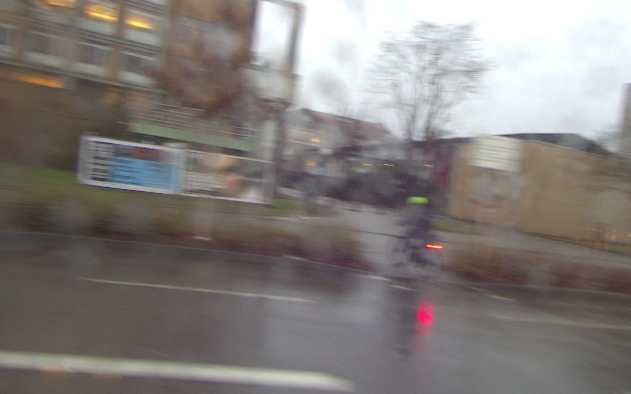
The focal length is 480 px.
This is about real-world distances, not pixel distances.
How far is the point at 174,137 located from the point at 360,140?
29704mm

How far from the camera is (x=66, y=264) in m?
10.0

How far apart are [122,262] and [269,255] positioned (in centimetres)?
292

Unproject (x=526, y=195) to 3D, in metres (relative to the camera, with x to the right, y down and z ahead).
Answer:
(13.63, -0.08, 29.76)

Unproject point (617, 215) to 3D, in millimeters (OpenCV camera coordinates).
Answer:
(21811, 1283, 32478)

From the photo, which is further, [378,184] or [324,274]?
[378,184]

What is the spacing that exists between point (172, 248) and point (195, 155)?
1014 centimetres

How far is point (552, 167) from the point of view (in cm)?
3013

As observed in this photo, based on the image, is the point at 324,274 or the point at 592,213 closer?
the point at 324,274

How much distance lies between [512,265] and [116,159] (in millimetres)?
14922

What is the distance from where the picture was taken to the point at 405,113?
4460 centimetres

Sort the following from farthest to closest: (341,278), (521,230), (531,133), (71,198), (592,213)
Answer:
(531,133) > (592,213) > (521,230) > (71,198) > (341,278)

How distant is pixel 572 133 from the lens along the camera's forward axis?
1944 inches

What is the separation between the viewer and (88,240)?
995cm

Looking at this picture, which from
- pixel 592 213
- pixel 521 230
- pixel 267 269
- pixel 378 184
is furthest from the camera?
pixel 378 184

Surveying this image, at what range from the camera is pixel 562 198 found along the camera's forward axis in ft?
100

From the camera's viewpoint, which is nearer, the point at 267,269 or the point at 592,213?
the point at 267,269

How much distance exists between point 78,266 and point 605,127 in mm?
22086

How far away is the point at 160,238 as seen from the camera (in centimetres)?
1036

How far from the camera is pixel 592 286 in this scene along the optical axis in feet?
37.5

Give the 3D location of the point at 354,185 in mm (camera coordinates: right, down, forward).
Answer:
(3847, -1046, 46365)

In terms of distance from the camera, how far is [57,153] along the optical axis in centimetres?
2933

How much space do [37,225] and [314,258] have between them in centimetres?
548
